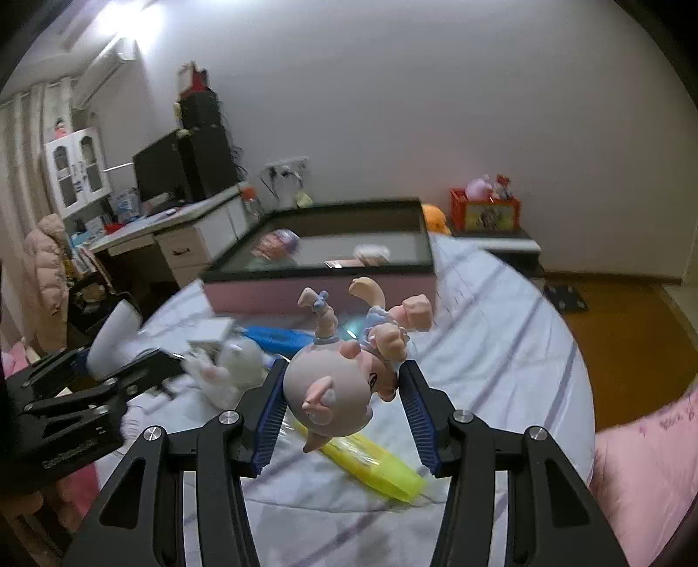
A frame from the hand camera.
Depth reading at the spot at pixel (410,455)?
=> Around 14.9 cm.
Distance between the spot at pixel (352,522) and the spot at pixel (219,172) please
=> Around 144.4 cm.
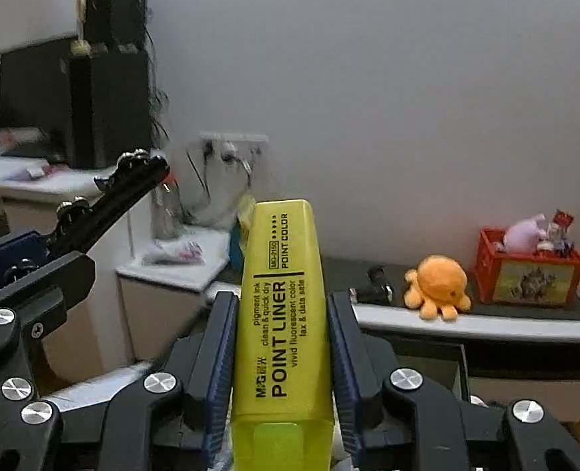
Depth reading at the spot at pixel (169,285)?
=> Around 112.5 cm.
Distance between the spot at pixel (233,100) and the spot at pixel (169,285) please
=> Around 62.8 cm.
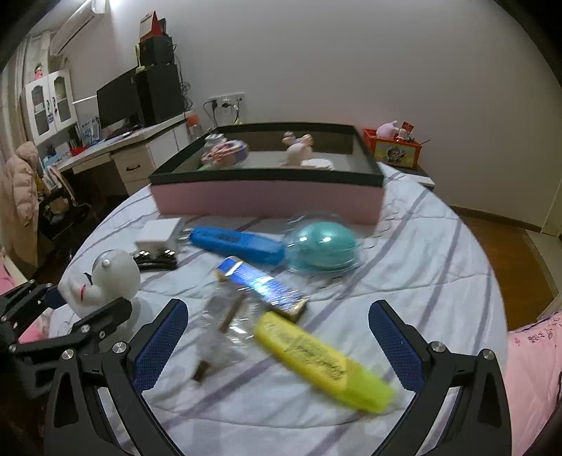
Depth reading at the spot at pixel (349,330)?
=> Around 13.5 cm.
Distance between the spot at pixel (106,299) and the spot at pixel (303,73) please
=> Around 133.4 cm.
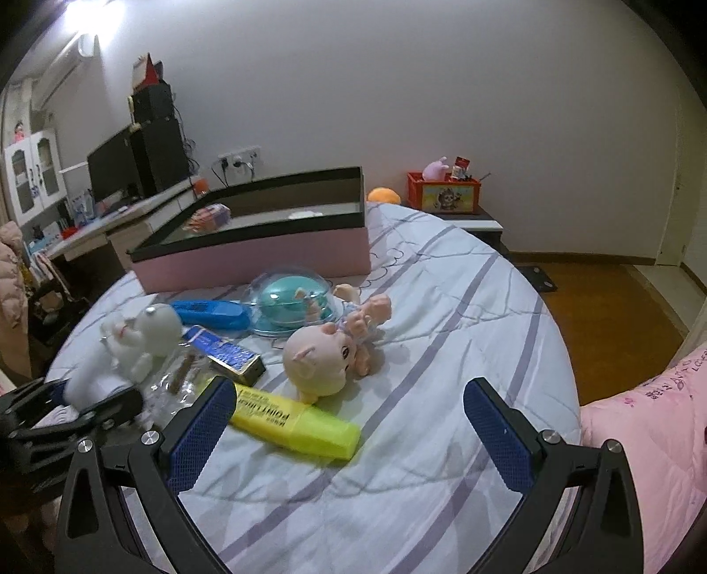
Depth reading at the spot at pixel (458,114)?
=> Around 101.9 cm.
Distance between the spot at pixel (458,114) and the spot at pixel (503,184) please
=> Around 46.0 cm.
